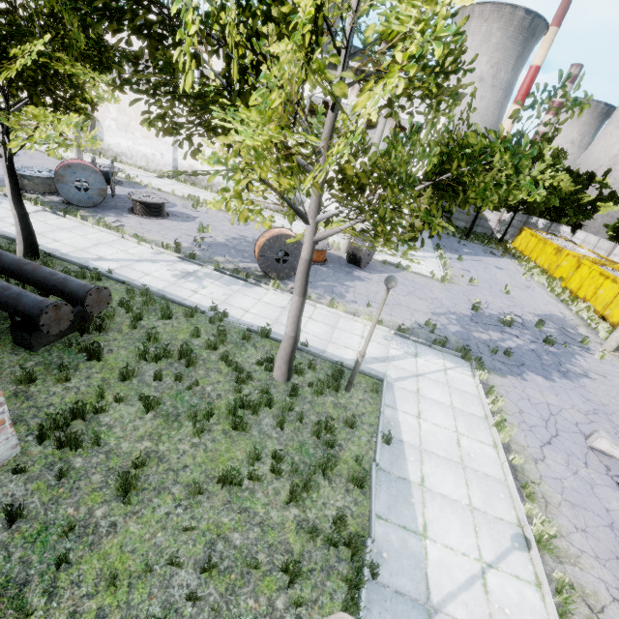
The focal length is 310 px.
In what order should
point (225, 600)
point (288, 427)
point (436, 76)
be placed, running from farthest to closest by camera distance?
1. point (288, 427)
2. point (436, 76)
3. point (225, 600)

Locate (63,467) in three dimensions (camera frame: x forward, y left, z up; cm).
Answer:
(515, 410, -263)

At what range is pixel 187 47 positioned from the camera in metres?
3.53

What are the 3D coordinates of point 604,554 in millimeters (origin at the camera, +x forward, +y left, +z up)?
(6109, -5833, -4840)

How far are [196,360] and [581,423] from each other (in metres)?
11.8

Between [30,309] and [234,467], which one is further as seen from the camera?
[30,309]

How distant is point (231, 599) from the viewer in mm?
4246

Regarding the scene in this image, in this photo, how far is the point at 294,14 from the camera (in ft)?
12.0

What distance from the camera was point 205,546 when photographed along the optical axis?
4684mm

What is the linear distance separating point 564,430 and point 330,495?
7.93 metres

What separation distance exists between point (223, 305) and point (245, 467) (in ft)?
19.7

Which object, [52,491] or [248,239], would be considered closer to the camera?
[52,491]

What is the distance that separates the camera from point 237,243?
53.4ft

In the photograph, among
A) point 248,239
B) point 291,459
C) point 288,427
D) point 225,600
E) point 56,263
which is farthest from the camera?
point 248,239

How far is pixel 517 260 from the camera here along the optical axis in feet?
96.9

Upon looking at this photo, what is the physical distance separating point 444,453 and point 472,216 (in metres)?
41.3

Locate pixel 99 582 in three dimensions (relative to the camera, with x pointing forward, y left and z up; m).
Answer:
(4.08, 2.77, -3.60)

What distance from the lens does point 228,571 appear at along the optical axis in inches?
177

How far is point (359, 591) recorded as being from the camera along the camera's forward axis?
4.64 m

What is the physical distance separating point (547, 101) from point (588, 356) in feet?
48.4

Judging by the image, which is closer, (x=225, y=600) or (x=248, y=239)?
(x=225, y=600)

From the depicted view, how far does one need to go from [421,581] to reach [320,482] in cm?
214

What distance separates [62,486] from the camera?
4922 millimetres
